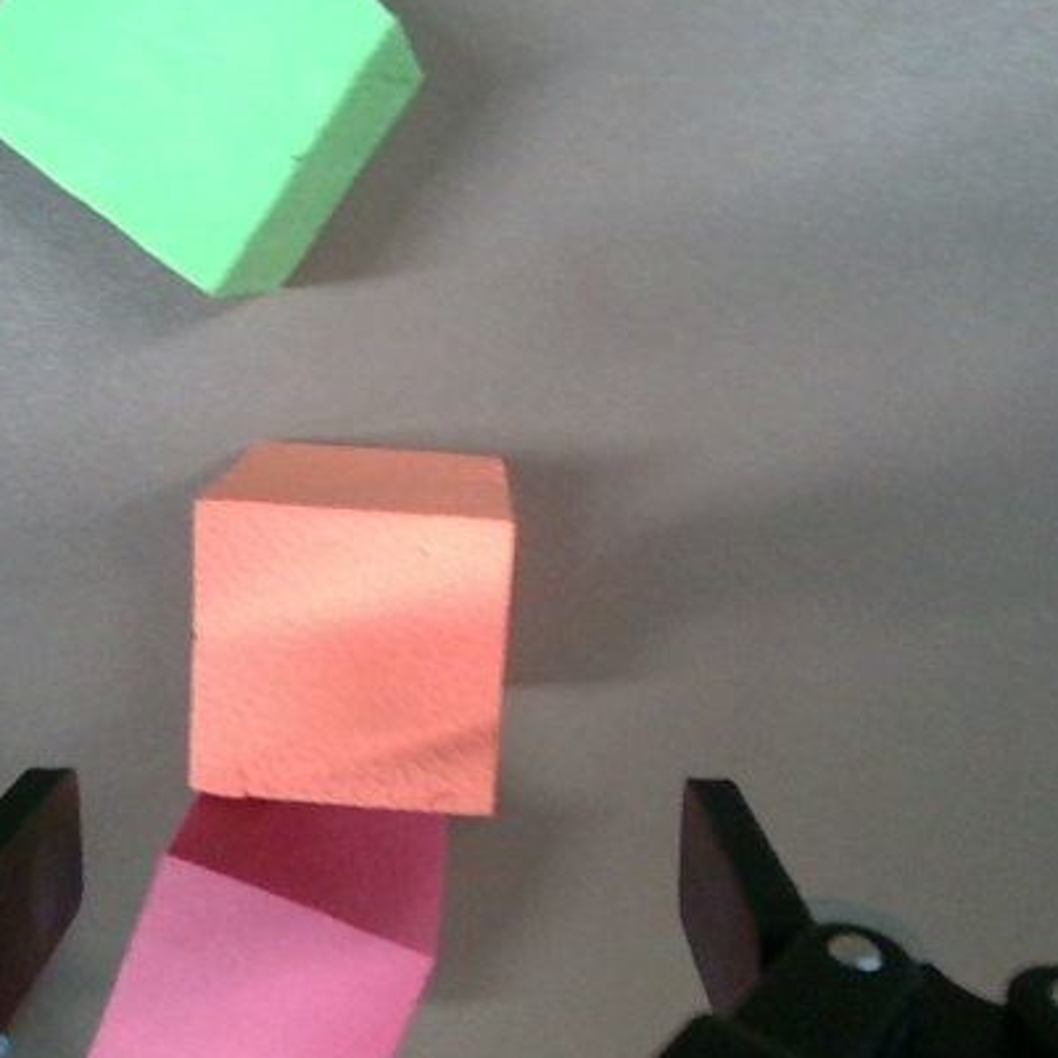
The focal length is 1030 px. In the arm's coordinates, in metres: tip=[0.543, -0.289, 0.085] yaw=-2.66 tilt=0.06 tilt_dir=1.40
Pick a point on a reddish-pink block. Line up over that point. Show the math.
Reddish-pink block: pixel (286, 948)
Where the gripper would land: (398, 746)
Offset right in the image ≈ -0.025 m
Offset up in the image ≈ -0.047 m
Image right, in the arm's axes = (cos(yaw), sin(yaw)) = (cos(-2.66), sin(-2.66)) = (-0.886, -0.463)
Image up, in the arm's axes = (-sin(yaw), cos(yaw)) = (0.463, -0.886)
Move = offset right * image right + offset up * image up = -0.025 * (-0.886, -0.463) + (-0.047) * (0.463, -0.886) = (0.000, 0.053) m
New position = tip + move = (0.543, -0.289) + (0.000, 0.053) = (0.543, -0.236) m
Length of the move = sqrt(0.000^2 + 0.053^2) = 0.053 m
Lined up to begin with (within 0.02 m)? 0.053 >= 0.02, so no
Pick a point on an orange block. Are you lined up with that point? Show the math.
Orange block: pixel (352, 626)
Where the gripper would land: (398, 746)
Offset right in the image ≈ -0.008 m
Offset up in the image ≈ 0.023 m
Image right, in the arm's axes = (cos(yaw), sin(yaw)) = (cos(-2.66), sin(-2.66)) = (-0.886, -0.463)
Image up, in the arm's axes = (-sin(yaw), cos(yaw)) = (0.463, -0.886)
Move = offset right * image right + offset up * image up = -0.008 * (-0.886, -0.463) + 0.023 * (0.463, -0.886) = (0.018, -0.017) m
New position = tip + move = (0.543, -0.289) + (0.018, -0.017) = (0.561, -0.306) m
Length of the move = sqrt(0.018^2 + (-0.017)^2) = 0.025 m
Lined up (within 0.02 m)? 0.025 >= 0.02, so no
